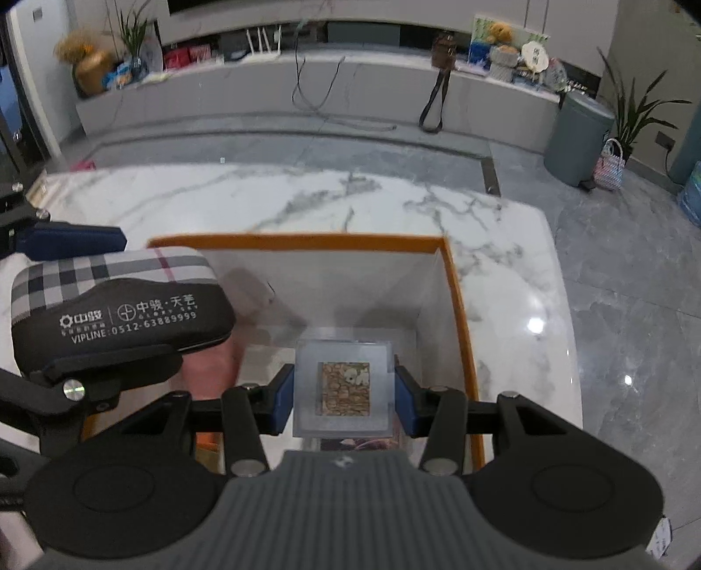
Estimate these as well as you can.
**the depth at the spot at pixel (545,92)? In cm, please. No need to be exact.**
approx. 112 centimetres

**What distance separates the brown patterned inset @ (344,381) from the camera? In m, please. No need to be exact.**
approx. 0.13 metres

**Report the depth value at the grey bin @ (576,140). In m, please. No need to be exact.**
approx. 1.01 metres

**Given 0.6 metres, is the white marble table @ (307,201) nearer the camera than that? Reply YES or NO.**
YES

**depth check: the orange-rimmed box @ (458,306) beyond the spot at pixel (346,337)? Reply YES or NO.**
NO

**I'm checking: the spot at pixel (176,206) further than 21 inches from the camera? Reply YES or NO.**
NO

